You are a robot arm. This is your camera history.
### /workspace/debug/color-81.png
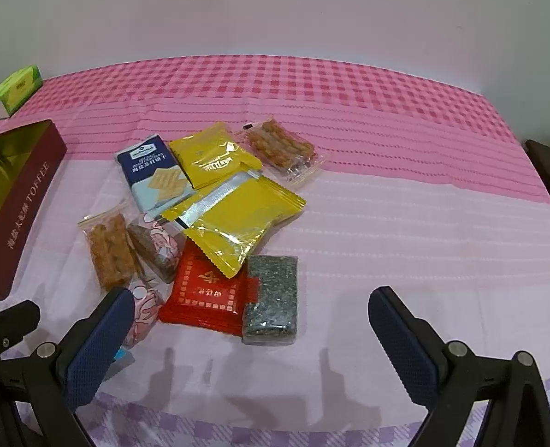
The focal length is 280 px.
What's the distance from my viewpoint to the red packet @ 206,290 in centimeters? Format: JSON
{"estimate_cm": 19.8}
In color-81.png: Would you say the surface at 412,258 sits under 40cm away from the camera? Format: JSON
{"estimate": true}
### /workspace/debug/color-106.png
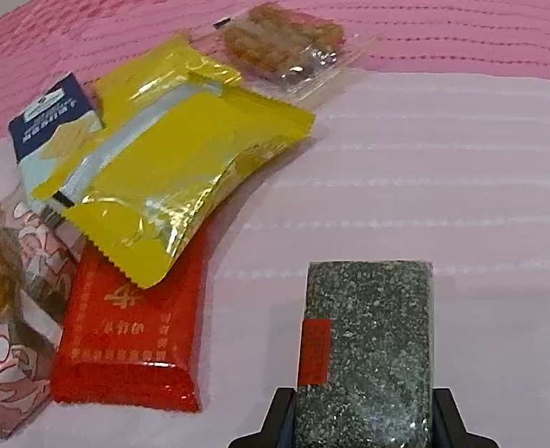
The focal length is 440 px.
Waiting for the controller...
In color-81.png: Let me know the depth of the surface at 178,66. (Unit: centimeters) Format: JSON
{"estimate_cm": 43.2}
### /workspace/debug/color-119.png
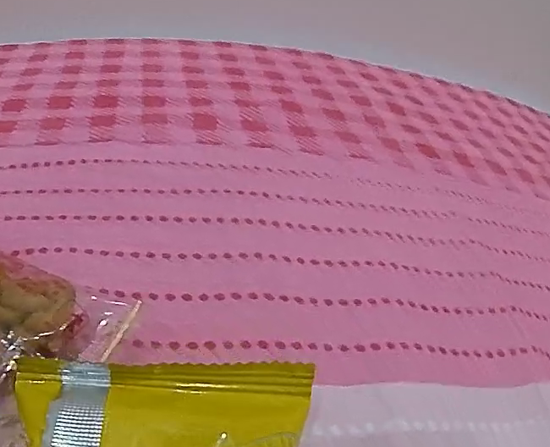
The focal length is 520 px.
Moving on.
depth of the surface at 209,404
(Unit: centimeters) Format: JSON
{"estimate_cm": 11.0}
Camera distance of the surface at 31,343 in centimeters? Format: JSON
{"estimate_cm": 12.4}
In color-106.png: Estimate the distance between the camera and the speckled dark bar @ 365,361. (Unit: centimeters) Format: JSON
{"estimate_cm": 10.2}
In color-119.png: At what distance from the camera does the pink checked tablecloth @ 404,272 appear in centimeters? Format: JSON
{"estimate_cm": 20.5}
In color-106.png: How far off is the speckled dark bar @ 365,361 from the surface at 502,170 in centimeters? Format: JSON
{"estimate_cm": 11.1}
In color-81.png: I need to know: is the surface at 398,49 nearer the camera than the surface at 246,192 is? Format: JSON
{"estimate": false}
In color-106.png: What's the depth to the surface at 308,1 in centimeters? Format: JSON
{"estimate_cm": 27.2}
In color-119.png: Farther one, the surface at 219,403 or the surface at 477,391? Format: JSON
{"estimate": "surface at 477,391"}
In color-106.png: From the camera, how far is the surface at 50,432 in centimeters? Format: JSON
{"estimate_cm": 14.0}
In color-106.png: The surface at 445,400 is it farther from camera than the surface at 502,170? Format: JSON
{"estimate": false}
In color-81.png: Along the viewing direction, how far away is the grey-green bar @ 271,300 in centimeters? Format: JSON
{"estimate_cm": 18.3}
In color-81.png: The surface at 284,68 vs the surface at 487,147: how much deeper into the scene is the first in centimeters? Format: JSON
{"estimate_cm": 8.6}
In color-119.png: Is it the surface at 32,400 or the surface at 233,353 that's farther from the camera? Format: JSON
{"estimate": "surface at 233,353"}
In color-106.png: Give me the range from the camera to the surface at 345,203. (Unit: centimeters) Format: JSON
{"estimate_cm": 16.8}
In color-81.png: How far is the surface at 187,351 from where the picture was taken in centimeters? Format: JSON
{"estimate_cm": 18.2}
